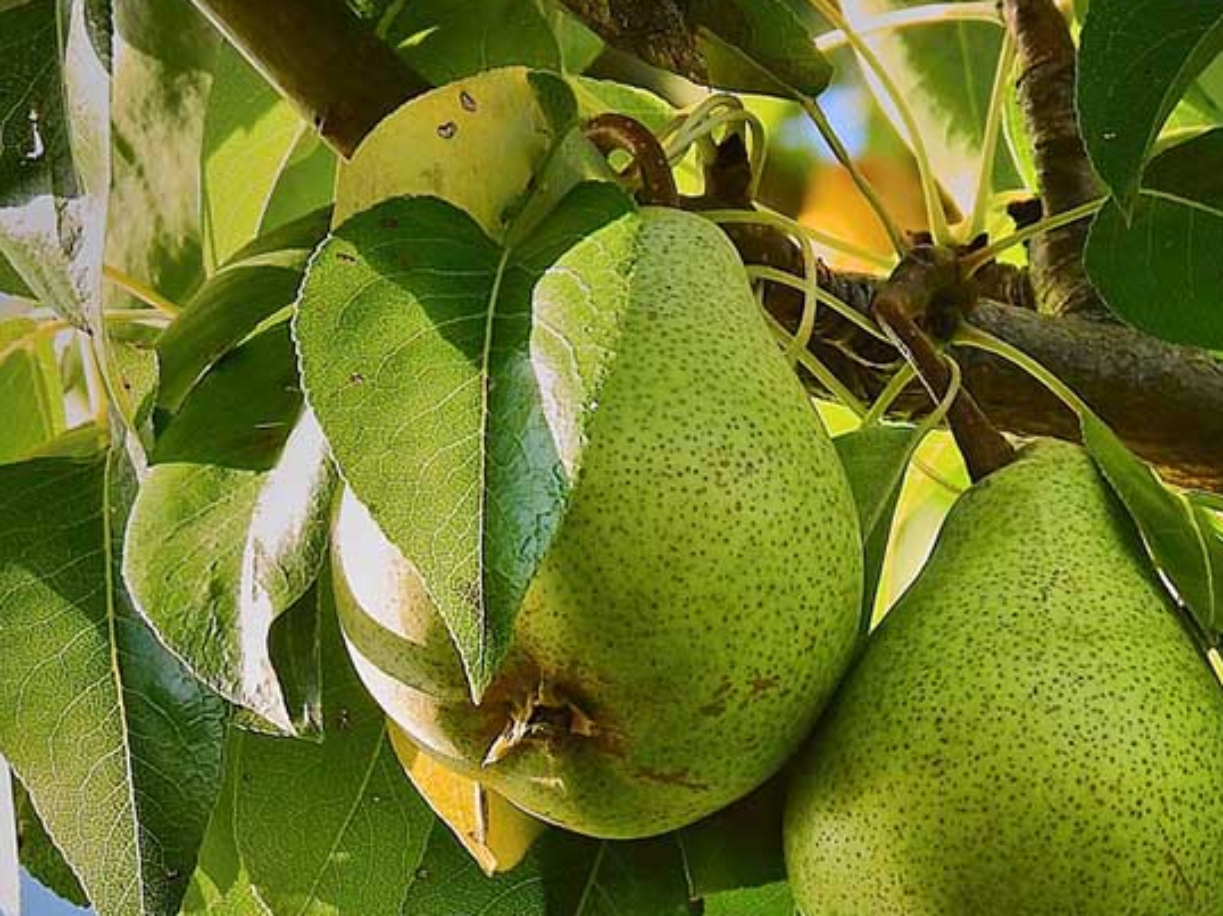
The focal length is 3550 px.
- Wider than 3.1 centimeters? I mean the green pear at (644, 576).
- Yes
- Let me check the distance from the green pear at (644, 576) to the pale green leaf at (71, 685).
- 8.4 centimeters
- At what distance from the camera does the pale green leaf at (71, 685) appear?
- 47.9 centimeters
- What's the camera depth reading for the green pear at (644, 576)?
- 45.2 centimeters
